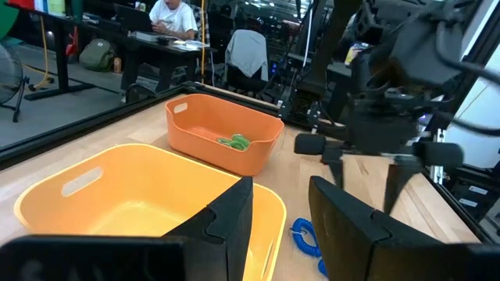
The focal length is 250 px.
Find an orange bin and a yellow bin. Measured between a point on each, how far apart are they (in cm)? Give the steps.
Orange bin: pixel (258, 128), depth: about 54.2 cm
Yellow bin: pixel (47, 211), depth: about 22.4 cm
Gap across the image: about 21.7 cm
Depth gap = 54.2 - 22.4 = 31.8 cm
Total distance = sqrt(gap across the image^2 + depth gap^2) = sqrt(21.7^2 + 31.8^2) = 38.5 cm
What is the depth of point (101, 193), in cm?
27.8
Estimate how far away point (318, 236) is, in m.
0.091
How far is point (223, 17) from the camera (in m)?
2.631
